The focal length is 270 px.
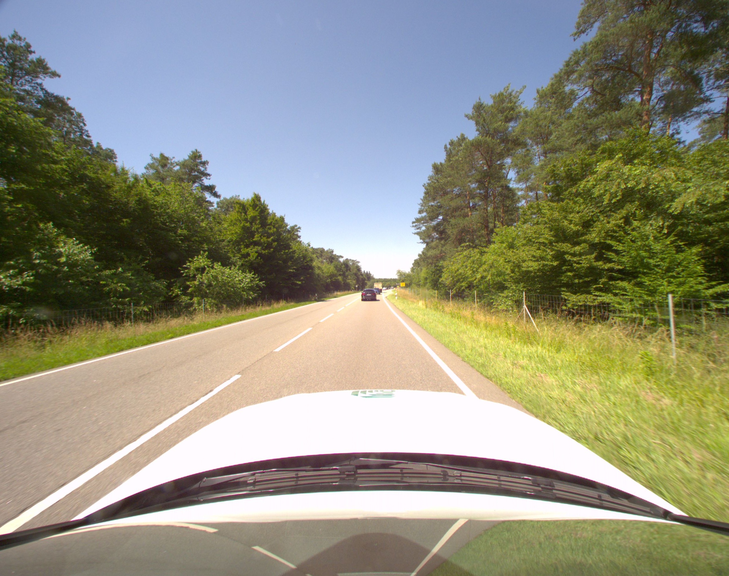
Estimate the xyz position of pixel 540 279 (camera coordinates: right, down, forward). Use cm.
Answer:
(1125, -46, 1800)

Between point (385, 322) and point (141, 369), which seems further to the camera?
point (385, 322)

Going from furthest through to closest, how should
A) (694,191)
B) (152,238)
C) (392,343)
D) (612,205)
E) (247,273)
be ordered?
(247,273) > (152,238) > (612,205) > (694,191) > (392,343)

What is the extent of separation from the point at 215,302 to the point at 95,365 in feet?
52.3

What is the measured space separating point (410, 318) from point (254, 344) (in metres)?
7.97

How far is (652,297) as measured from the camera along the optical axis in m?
7.87

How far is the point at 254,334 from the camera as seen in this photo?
947 centimetres

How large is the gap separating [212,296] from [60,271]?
961 centimetres

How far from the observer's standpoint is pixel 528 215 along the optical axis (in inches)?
579

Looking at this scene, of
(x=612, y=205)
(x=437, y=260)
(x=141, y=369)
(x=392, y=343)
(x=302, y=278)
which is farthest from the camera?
(x=302, y=278)

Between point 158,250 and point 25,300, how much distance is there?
36.2 feet

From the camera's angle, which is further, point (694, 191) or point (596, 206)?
point (596, 206)

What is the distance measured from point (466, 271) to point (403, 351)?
563 inches

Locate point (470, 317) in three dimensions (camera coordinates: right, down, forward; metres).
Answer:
(3.93, 1.21, 10.62)

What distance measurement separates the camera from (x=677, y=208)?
434 inches

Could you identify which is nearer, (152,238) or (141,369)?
(141,369)

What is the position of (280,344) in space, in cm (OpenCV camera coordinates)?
(-248, 160, 757)

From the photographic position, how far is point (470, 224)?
91.4ft

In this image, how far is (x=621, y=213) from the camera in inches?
428

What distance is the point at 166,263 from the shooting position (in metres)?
21.8

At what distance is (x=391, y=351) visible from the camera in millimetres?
6638

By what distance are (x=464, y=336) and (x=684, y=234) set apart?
1024 centimetres

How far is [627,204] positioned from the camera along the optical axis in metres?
11.0
